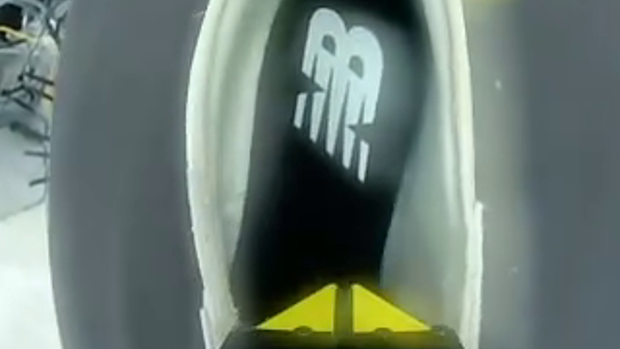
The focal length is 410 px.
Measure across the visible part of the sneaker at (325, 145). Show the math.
Real size ≈ 7.6 cm
Opposite edges: (186, 130), (473, 161)
Size in the image = √((473 - 186)² + (161 - 130)²) = 289 px
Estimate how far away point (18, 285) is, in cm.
98.0
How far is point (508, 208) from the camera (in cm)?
19.2
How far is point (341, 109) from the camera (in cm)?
14.6
